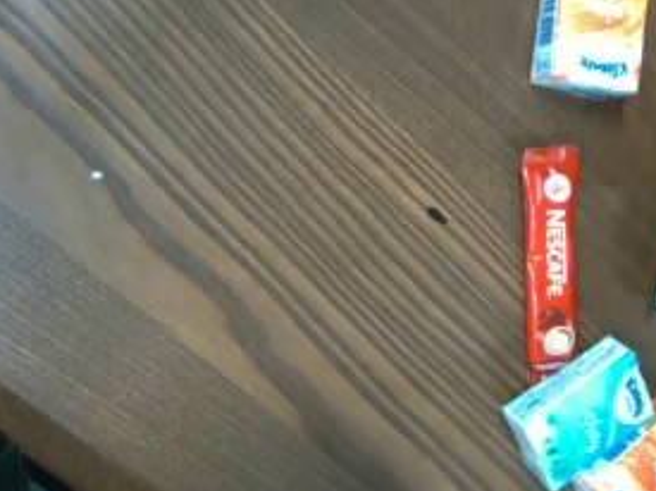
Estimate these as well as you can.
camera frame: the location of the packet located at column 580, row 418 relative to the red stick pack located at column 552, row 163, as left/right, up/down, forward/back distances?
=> Right 1.2 cm / down 13.2 cm / back 1.4 cm
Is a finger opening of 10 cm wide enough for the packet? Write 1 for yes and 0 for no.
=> 1
